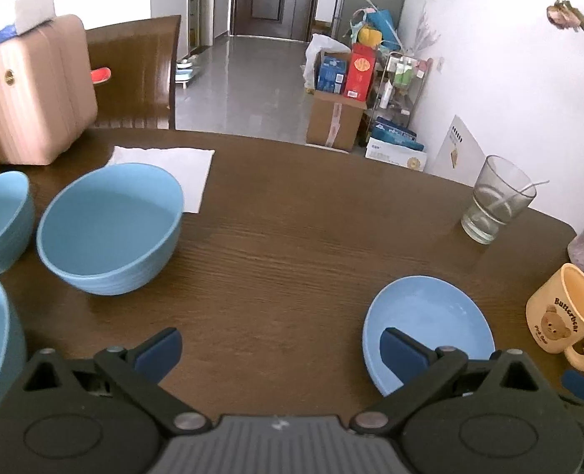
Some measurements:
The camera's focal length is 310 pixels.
Question: Given the point at (312, 216) and the point at (412, 29), return the one closer to the camera. Use a full sentence.
Answer: Comparing how far the point at (312, 216) and the point at (412, 29) are from the camera, the nearer is the point at (312, 216).

Question: what depth is the point at (484, 120) at
(in inches) Use a full sentence.
Answer: From the lens, the point at (484, 120) is about 37.8 in away.

Question: In three-dimensional space, how far apart are the point at (457, 114) and the point at (358, 357), in inches? Use a full sentence.
Answer: The point at (358, 357) lies at a distance from the point at (457, 114) of about 52.3 in.

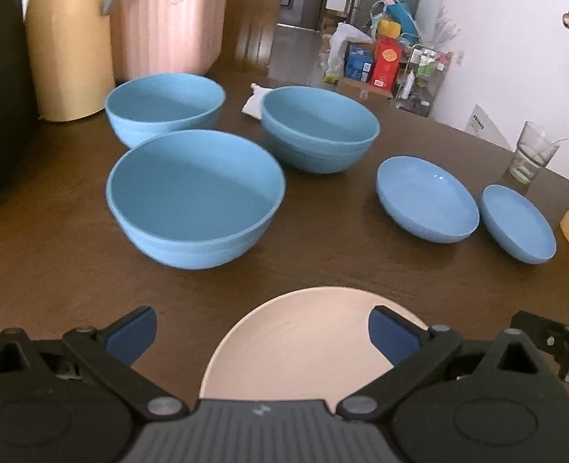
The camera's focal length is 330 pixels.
Question: what depth is the point at (43, 210) at
(in inches) Use a full sentence.
Answer: From the lens, the point at (43, 210) is about 11.8 in away.

Question: In three-dimensional space, how far apart are the point at (43, 210) and the point at (346, 372), in inches? Use a full sentence.
Answer: The point at (346, 372) lies at a distance from the point at (43, 210) of about 13.8 in.

